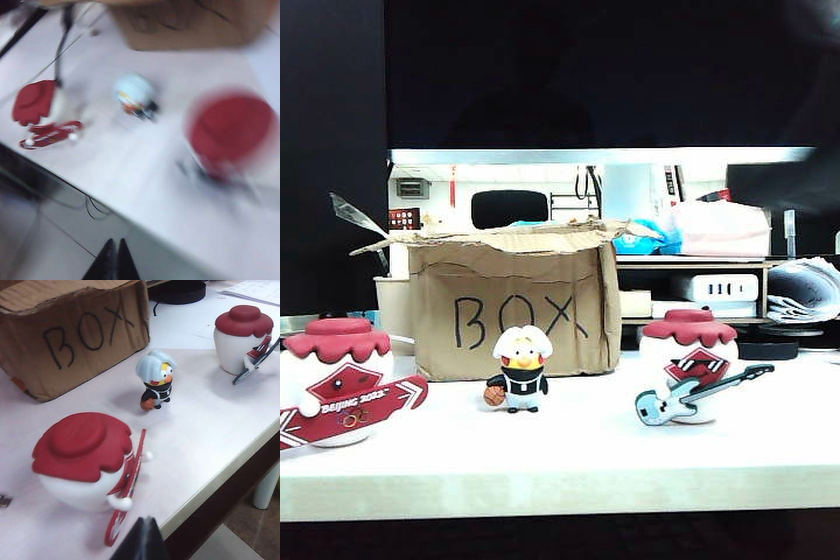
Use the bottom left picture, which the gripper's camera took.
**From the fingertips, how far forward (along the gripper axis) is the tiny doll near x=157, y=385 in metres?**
around 0.182m

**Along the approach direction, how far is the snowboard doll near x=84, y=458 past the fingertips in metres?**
around 0.065m

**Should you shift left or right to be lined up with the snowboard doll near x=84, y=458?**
left

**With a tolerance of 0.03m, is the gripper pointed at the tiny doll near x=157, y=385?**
yep

